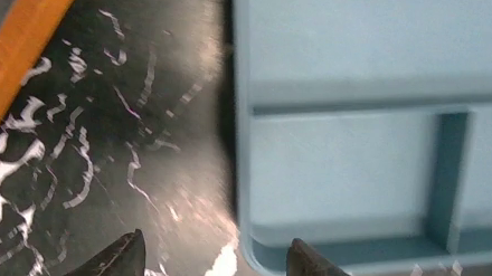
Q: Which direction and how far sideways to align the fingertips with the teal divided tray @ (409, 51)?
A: right 0.091 m
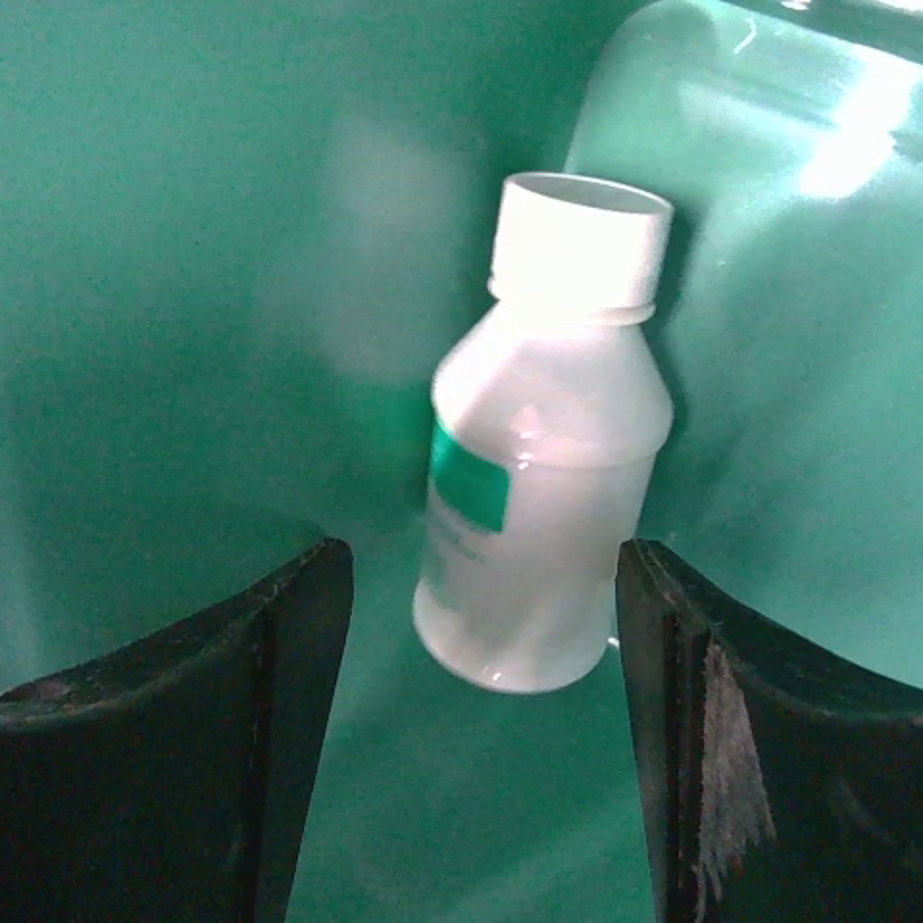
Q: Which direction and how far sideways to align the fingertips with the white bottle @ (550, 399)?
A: right 0.013 m
